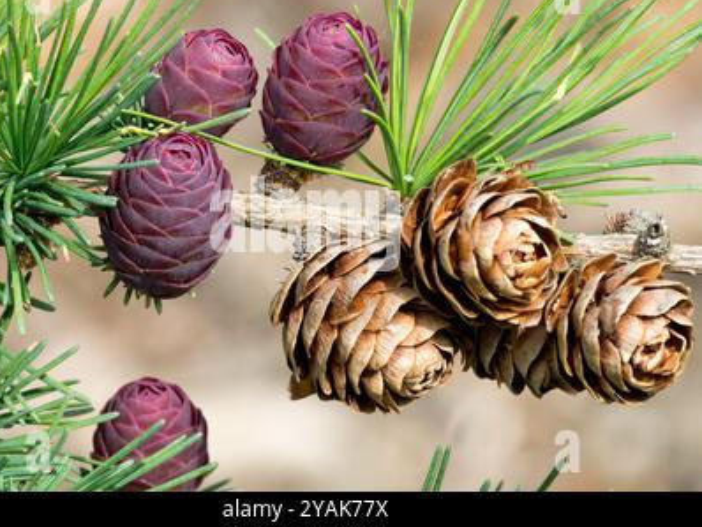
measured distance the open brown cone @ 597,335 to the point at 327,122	51 mm
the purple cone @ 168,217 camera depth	311 mm
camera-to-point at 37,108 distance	311 mm
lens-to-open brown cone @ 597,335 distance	318 mm
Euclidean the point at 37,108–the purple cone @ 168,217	24 mm
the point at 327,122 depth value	329 mm
